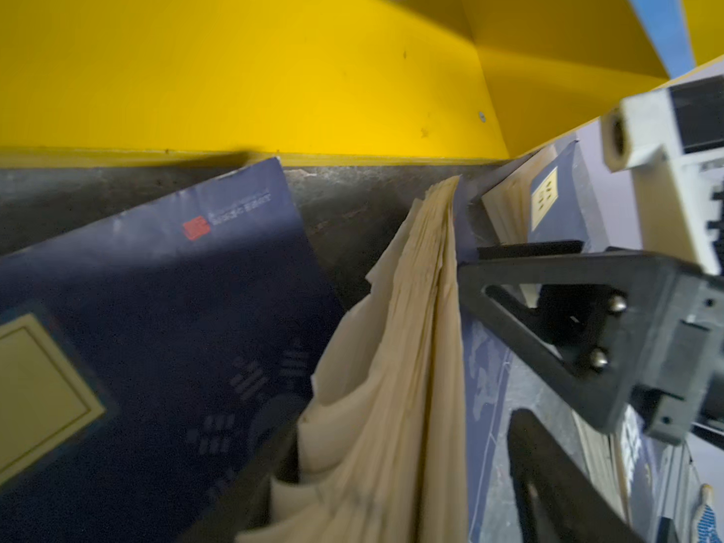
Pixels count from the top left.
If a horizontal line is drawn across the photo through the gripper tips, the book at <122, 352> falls above it.
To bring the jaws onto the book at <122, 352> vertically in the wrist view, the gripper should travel 2.1 centimeters up.
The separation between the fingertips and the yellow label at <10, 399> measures 9.4 centimeters.
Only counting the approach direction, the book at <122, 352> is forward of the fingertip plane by 0.9 centimeters.
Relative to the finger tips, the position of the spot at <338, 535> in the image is lower.
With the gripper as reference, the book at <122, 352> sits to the left.
